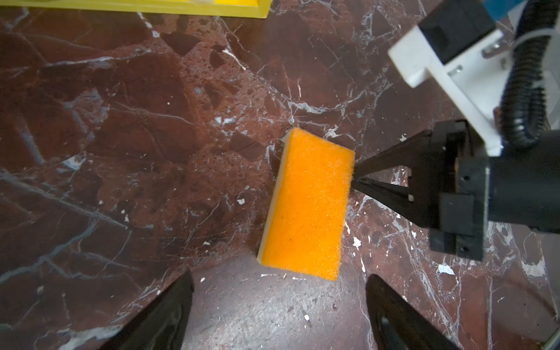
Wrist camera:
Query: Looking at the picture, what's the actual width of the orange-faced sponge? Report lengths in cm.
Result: 6.9
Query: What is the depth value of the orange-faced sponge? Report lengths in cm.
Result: 16.3
